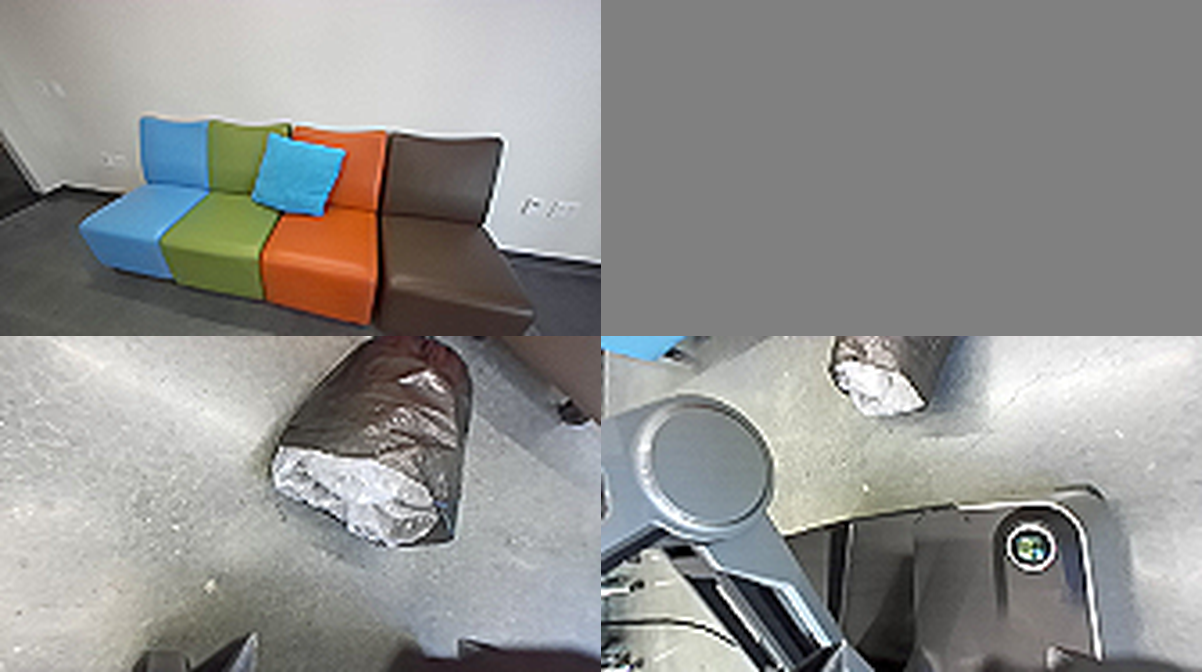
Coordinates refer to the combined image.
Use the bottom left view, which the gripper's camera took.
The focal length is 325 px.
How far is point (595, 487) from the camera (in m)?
1.108
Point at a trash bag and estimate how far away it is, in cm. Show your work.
Pixel: (384, 427)
Opposite edges: (288, 427), (462, 448)
Apparent span = sqrt((462 - 288)**2 + (448 - 427)**2) = 175 px
Real span ~ 25.7 cm
Depth = focal length * real span / apparent span = 325 * 25.7 / 175 = 47.7 cm
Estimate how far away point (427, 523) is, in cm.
53.2
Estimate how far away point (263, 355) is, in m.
0.599
